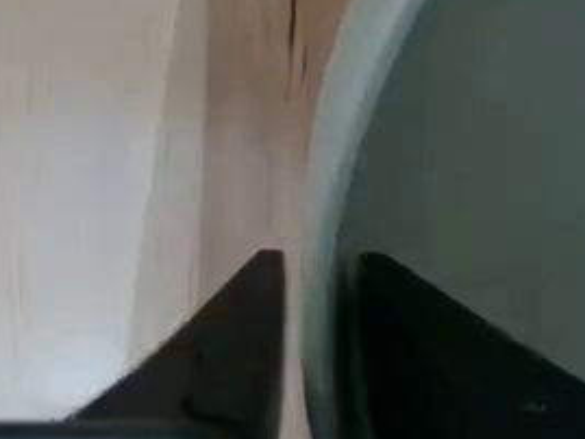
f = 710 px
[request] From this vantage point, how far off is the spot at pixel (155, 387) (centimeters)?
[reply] Roughly 6.6 centimeters.
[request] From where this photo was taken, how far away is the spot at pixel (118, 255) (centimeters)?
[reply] 15.0 centimeters from the camera.
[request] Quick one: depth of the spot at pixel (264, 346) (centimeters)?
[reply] It's 7.8 centimeters away.
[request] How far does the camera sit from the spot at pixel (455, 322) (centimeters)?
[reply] Looks like 8.2 centimeters.
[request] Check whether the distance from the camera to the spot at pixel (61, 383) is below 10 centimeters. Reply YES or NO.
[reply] NO
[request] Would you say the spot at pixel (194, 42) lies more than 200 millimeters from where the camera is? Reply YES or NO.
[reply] NO
